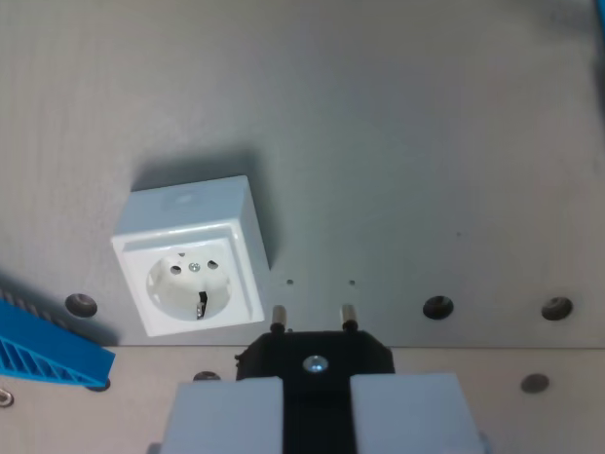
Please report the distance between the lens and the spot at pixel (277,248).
It's roughly 13.0in from the lens.

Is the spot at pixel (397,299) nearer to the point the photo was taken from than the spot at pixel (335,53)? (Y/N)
N

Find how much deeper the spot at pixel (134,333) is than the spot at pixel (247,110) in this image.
My estimate is 2.7in.

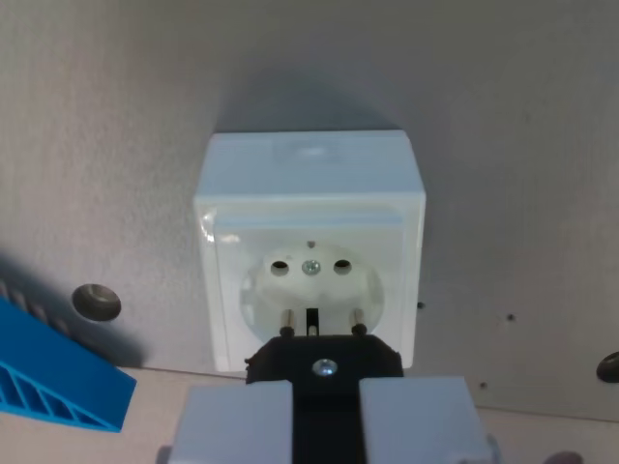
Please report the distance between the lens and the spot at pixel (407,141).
It's roughly 7.1in from the lens.

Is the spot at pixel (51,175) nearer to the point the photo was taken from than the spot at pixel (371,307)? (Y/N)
N

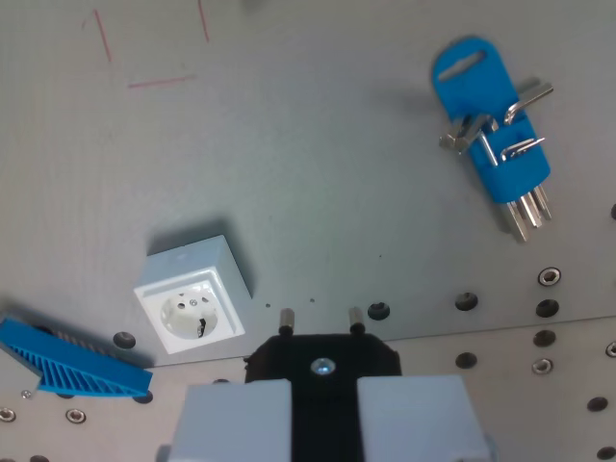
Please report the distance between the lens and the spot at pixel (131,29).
It's roughly 14.4in from the lens.

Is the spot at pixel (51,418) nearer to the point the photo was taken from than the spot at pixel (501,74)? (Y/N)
N

